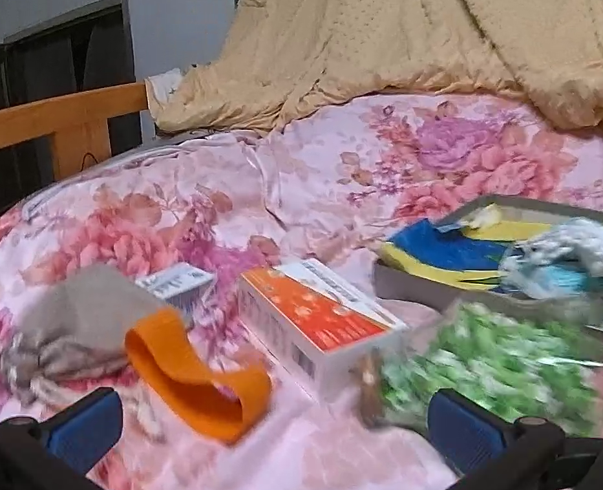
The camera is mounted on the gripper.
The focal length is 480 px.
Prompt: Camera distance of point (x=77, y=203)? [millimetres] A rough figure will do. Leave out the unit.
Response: 459

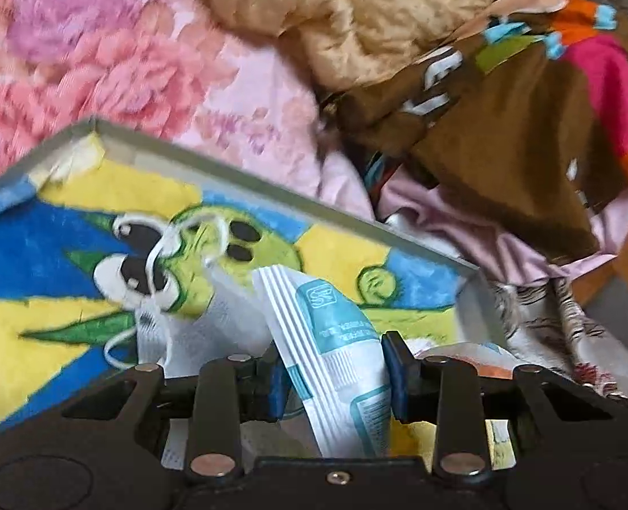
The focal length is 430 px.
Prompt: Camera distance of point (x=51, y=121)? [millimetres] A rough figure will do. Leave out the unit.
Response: 307

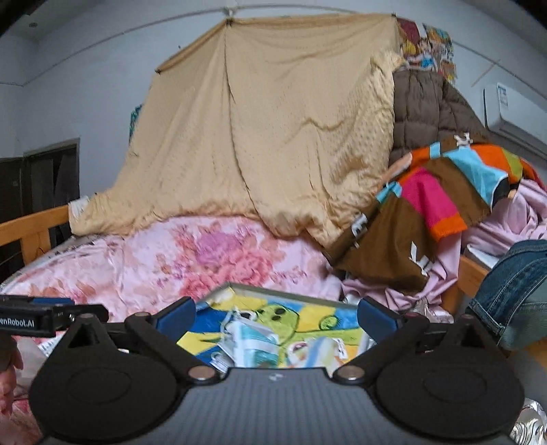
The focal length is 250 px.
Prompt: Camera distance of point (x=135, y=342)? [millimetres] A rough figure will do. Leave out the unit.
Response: 71

